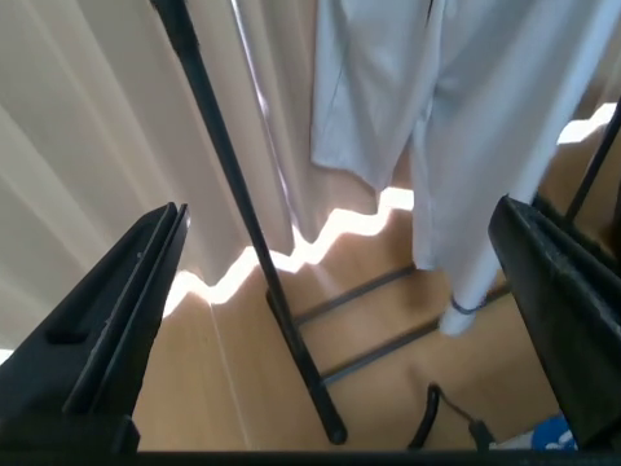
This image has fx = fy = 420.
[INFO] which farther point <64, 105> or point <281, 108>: point <281, 108>
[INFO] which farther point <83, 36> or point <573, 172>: point <573, 172>
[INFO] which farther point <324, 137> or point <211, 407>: point <211, 407>
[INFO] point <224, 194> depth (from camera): 0.838 metres
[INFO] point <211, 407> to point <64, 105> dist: 0.631 metres
